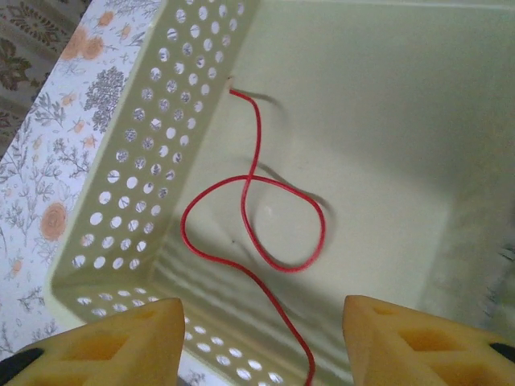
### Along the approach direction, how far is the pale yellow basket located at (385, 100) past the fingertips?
15.0 cm along the approach axis.

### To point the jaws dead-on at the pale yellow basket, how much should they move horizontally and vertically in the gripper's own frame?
8.5 cm to the right and 3.9 cm up, then it's aligned.

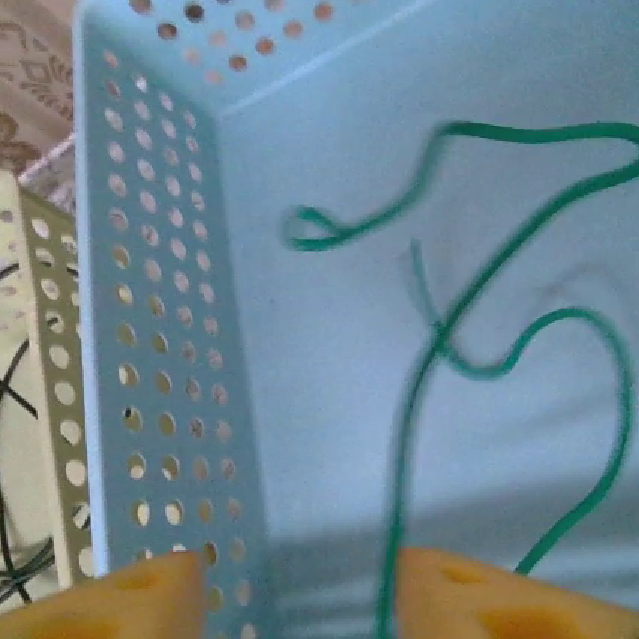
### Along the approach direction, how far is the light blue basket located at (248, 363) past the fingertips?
15.7 cm along the approach axis.

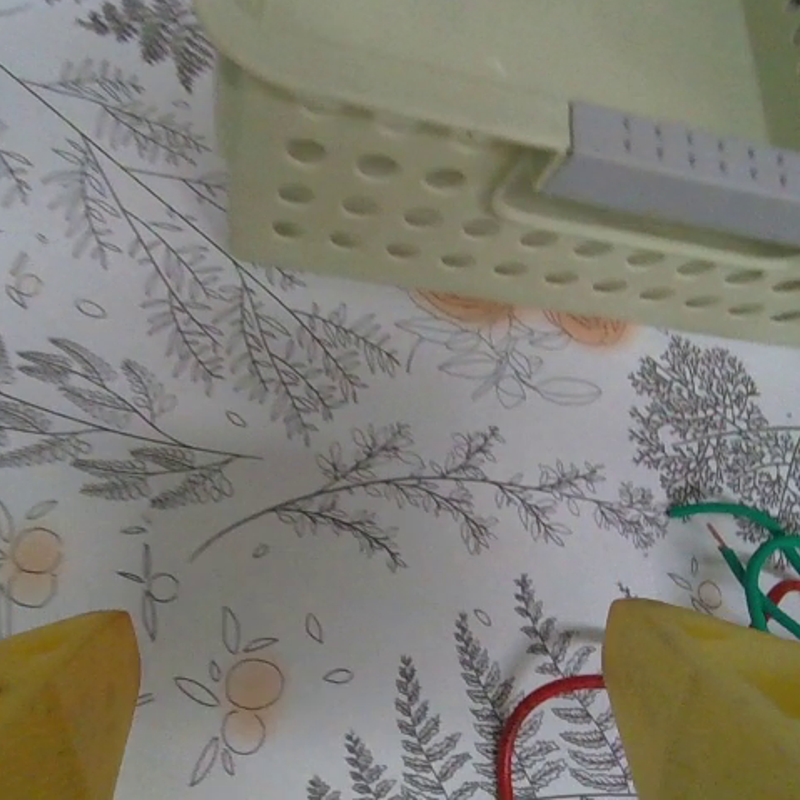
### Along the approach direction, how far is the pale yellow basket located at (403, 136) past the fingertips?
6.3 cm along the approach axis.

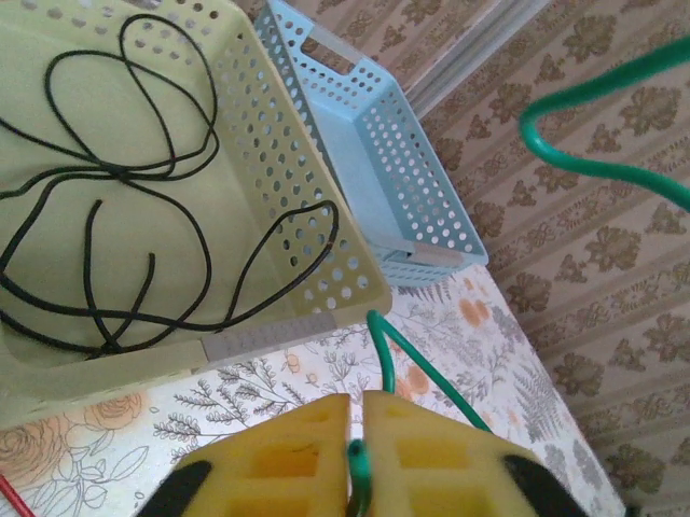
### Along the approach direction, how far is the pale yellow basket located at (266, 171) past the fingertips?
27.0 cm along the approach axis.

